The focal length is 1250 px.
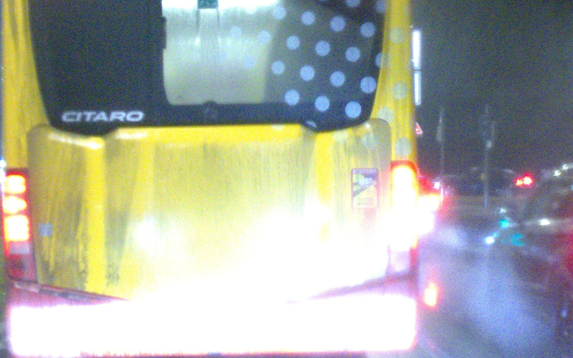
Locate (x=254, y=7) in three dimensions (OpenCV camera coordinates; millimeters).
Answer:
(-183, -971, 7115)

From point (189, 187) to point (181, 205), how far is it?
0.12 m

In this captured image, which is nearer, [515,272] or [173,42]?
[173,42]

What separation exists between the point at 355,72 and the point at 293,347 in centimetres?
161

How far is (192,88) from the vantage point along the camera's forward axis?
23.4 ft

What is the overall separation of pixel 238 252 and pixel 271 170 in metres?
0.51

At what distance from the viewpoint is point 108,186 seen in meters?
7.10

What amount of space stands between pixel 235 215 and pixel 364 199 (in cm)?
75

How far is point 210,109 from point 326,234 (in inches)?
38.3

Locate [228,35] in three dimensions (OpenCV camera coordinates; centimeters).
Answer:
(-33, -81, 714)

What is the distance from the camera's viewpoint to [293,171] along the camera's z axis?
281 inches

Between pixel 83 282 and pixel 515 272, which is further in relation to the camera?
pixel 515 272

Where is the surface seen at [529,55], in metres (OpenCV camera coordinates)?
(2.12, -1.08, 10.98)

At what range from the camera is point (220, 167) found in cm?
711

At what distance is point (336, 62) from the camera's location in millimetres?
7184

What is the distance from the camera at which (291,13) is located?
23.6 ft

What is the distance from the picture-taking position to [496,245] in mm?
10442

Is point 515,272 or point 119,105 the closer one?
point 119,105

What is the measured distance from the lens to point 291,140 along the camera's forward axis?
7.13 meters

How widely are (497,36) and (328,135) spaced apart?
114 ft

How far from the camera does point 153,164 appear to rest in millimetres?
7120
